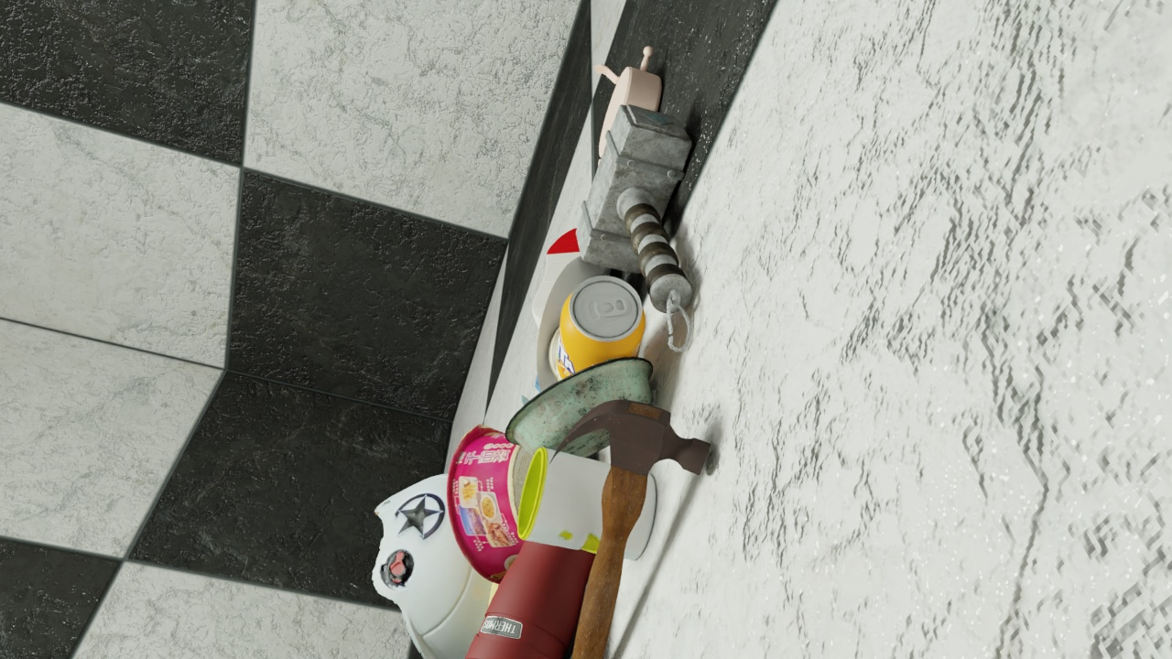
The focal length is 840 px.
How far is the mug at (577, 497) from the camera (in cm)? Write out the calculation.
Edge pixels: (521, 492), (654, 519)
Real size across the view ≈ 12.2 cm
Apparent size = sqrt((654 - 521)^2 + (519 - 492)^2) = 136 px
Distance = focal length * real size / apparent size = 840 * 12.2 / 136 = 75.4 cm
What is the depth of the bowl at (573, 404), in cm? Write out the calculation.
Edge pixels: (510, 442), (650, 364)
Real size across the view ≈ 15.4 cm
Apparent size = sqrt((650 - 510)^2 + (442 - 364)^2) = 160 px
Distance = focal length * real size / apparent size = 840 * 15.4 / 160 = 80.8 cm
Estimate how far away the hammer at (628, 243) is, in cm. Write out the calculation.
Edge pixels: (667, 114), (670, 349)
Real size across the view ≈ 24.2 cm
Apparent size = sqrt((670 - 667)^2 + (349 - 114)^2) = 235 px
Distance = focal length * real size / apparent size = 840 * 24.2 / 235 = 86.5 cm
